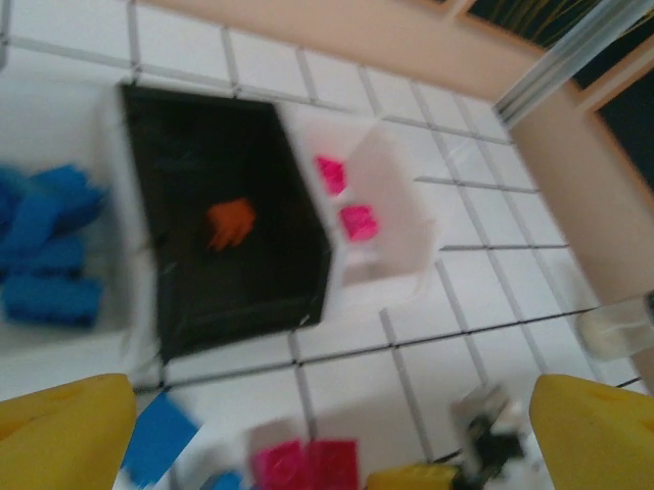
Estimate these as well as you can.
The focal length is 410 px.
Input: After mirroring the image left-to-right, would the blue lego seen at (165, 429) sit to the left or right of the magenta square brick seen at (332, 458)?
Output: right
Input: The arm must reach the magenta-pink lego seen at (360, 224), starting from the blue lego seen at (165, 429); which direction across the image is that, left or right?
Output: right
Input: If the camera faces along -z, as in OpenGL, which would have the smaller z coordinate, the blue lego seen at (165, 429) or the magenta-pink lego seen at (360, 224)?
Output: the magenta-pink lego
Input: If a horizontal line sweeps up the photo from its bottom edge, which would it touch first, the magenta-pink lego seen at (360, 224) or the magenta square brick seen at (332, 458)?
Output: the magenta square brick
